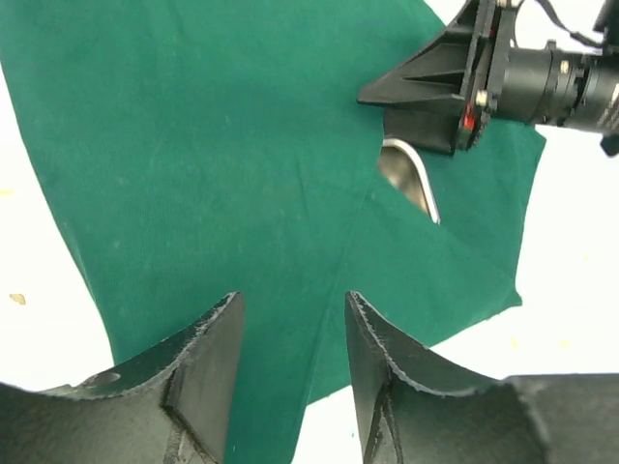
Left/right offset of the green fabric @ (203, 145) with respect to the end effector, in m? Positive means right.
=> -0.070
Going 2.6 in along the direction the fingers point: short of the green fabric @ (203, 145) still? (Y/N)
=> Y
